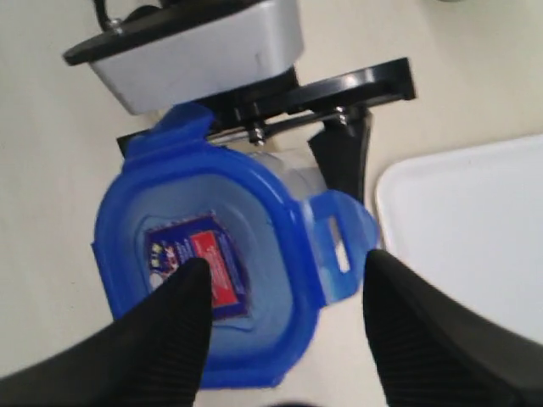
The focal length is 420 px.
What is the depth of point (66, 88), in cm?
31.9
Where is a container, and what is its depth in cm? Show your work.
Pixel: (187, 188)
Opposite edges: (122, 169), (315, 323)
Size in pixels = √((315 - 122)² + (323 - 169)²) = 247 px
Actual size ≈ 8.7 cm
Distance = focal length · actual size / size in pixels = 420 · 8.7 / 247 = 14.8 cm
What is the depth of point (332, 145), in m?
0.179
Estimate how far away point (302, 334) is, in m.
0.135
